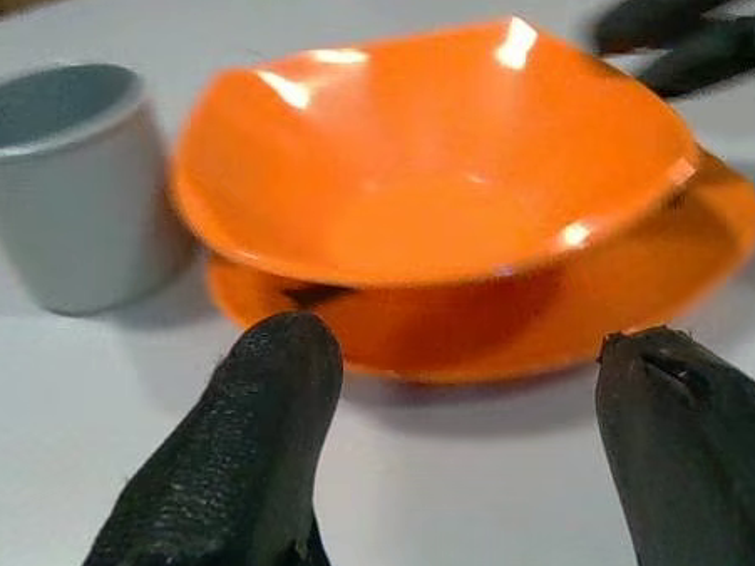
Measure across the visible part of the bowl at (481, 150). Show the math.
Physical span ≈ 18.4 cm
Edge pixels: (174, 200), (679, 119)
Span in the image = √((679 - 174)² + (200 - 119)²) = 511 px
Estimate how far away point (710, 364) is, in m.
0.074
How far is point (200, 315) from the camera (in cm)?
28.2
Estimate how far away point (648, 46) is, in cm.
27.3
